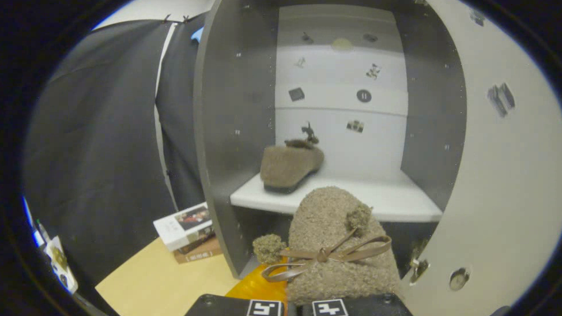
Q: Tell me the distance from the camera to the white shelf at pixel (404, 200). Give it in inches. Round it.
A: ~10 inches
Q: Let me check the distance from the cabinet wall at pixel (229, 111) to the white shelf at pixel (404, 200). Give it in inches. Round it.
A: ~13 inches
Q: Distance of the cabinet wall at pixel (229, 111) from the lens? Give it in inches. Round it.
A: ~11 inches
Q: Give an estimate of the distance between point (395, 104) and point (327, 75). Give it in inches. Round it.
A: ~8 inches
